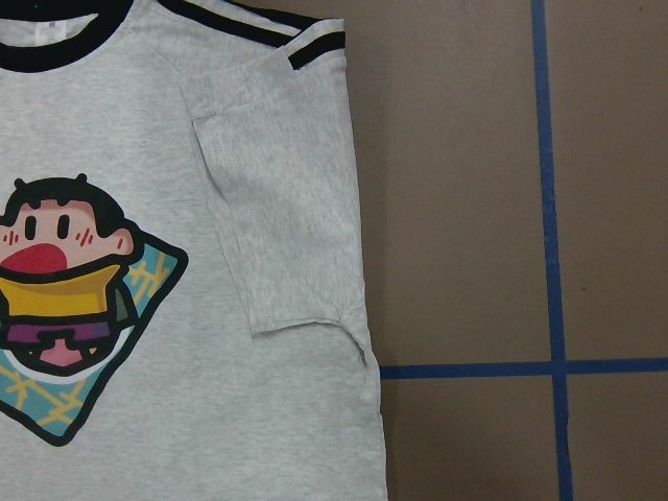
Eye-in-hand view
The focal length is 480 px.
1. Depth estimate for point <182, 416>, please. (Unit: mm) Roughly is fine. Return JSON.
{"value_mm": 371}
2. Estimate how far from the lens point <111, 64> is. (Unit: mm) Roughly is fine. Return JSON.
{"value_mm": 392}
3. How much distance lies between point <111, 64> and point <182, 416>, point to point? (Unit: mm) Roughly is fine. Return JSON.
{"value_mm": 288}
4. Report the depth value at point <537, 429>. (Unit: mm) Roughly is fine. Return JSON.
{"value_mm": 352}
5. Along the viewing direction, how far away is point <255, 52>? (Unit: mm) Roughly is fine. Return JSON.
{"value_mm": 383}
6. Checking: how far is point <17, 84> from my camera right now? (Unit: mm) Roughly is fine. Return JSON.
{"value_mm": 396}
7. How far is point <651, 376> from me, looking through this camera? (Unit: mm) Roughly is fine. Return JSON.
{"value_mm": 347}
